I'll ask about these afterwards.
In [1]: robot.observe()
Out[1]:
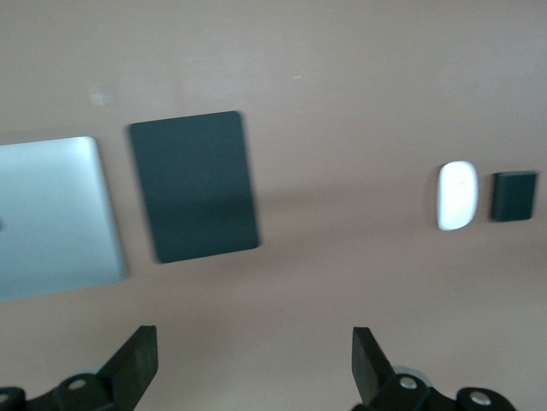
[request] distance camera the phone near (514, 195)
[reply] about 21.9 inches
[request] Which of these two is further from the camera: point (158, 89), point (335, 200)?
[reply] point (335, 200)
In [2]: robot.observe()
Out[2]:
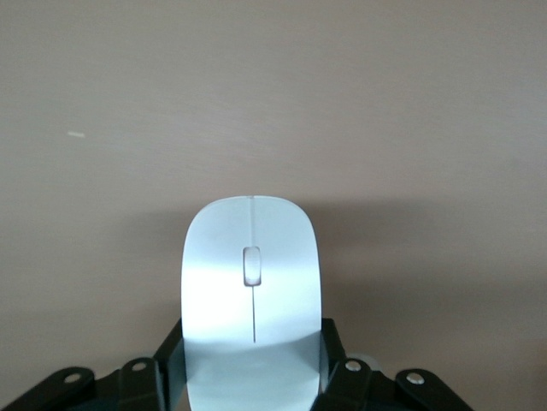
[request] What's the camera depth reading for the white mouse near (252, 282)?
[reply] about 5.1 inches
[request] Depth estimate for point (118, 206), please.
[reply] about 8.2 inches
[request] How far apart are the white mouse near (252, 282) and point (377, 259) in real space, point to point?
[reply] about 4.7 inches
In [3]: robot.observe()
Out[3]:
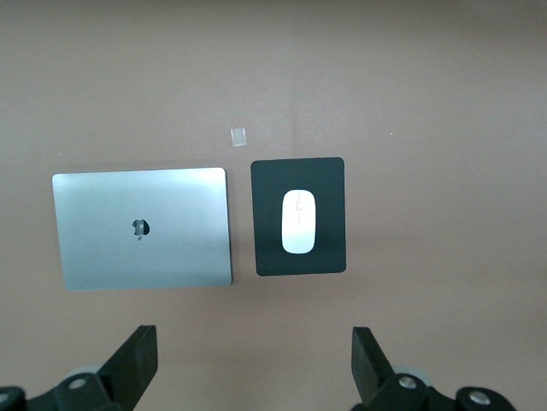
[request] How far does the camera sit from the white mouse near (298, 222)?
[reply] about 23.3 inches
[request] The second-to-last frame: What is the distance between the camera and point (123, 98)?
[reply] about 8.0 inches
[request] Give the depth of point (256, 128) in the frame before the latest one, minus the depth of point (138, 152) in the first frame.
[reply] -10.0 inches
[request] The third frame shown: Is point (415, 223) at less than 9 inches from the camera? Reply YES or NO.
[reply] NO
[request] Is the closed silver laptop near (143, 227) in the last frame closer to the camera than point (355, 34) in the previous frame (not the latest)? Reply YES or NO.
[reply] NO
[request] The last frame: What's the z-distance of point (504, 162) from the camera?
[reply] about 22.8 inches
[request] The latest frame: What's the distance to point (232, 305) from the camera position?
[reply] about 24.0 inches
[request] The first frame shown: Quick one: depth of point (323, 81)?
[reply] about 18.9 inches
